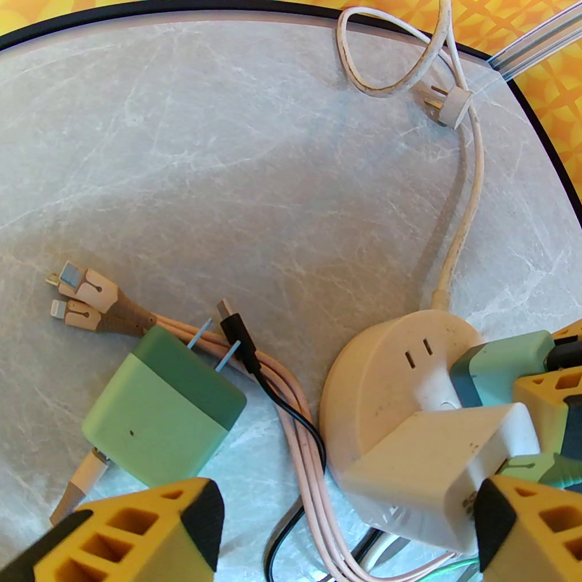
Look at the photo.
Operator: If a right-to-left scan line sweeps across the photo, does it pass the gripper before or after the green cube adapter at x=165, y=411?
Robot: before
Operator: Suppose the frame gets spun around a half turn. Would the green cube adapter then be to the right or left of the white charger block at x=415, y=486?
Robot: right
